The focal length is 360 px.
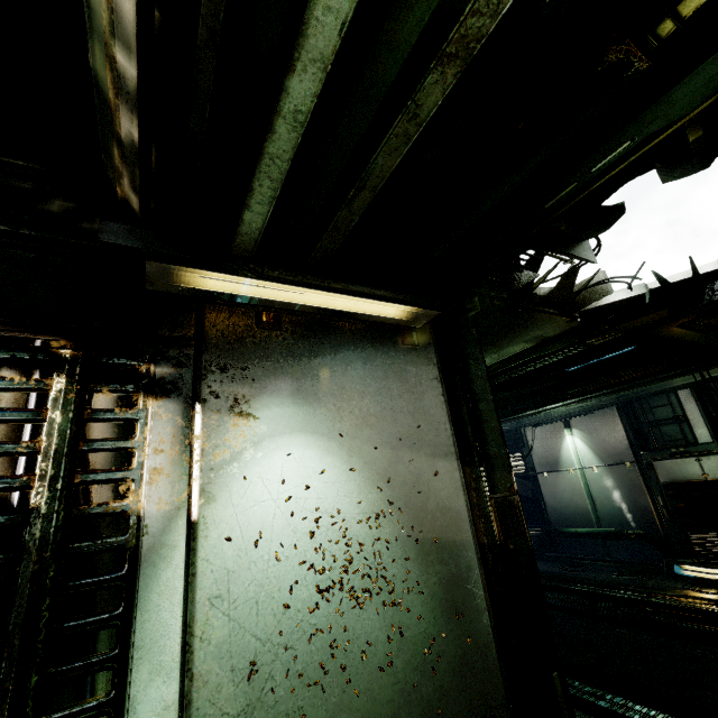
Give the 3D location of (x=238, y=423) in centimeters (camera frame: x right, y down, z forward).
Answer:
(-59, 32, 176)

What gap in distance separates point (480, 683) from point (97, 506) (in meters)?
2.05

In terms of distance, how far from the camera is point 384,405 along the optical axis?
2217 millimetres

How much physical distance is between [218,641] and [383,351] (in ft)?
5.46

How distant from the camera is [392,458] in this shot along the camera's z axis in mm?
2107

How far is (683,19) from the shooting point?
1.05m

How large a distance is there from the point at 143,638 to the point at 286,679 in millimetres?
603

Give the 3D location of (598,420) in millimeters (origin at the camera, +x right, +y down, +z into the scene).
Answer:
(7761, 1981, 11633)

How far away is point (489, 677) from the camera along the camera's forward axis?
1.91 m

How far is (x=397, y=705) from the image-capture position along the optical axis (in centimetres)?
165

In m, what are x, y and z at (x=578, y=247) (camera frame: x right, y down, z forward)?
(1.77, -0.90, 2.89)

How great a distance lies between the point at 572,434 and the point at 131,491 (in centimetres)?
1380

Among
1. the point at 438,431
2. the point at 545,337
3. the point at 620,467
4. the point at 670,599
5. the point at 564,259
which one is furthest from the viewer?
the point at 620,467

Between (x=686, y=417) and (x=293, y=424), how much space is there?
480 inches

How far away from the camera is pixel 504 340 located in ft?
15.0

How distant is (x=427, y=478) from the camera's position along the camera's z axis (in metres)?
2.18

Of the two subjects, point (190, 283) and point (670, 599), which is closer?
point (190, 283)

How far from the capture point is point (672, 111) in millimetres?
1731

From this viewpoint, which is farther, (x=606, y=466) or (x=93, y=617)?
(x=606, y=466)

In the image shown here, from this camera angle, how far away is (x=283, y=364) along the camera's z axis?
1991 millimetres

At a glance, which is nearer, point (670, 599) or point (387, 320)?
point (387, 320)

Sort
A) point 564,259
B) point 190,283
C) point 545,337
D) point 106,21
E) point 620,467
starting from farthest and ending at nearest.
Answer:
point 620,467 > point 545,337 > point 564,259 > point 190,283 > point 106,21

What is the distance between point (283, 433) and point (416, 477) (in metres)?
0.85
